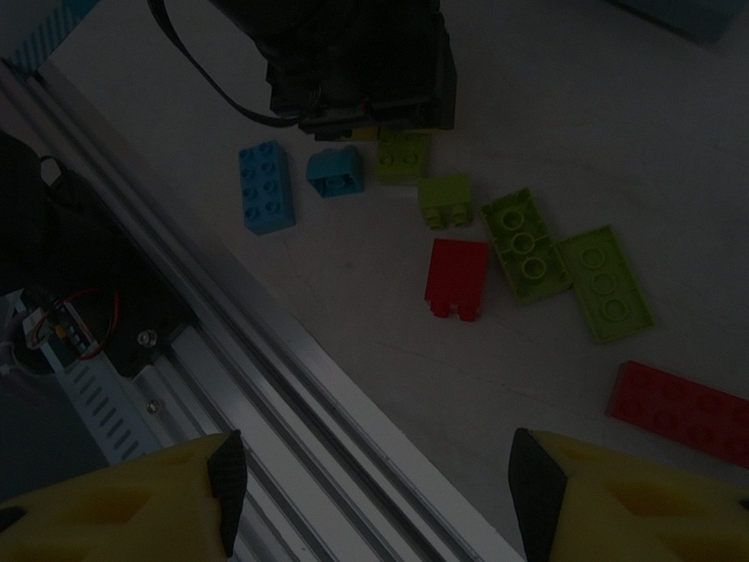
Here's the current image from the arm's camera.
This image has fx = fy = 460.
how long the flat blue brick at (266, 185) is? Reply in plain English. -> 65 mm end to end.
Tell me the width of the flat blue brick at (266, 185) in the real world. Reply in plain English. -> It's about 34 mm across.
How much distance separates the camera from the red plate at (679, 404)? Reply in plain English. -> Depth: 231 mm.
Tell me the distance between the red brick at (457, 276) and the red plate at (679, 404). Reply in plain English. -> approx 129 mm
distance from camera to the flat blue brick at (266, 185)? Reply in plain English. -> Approximately 326 mm.
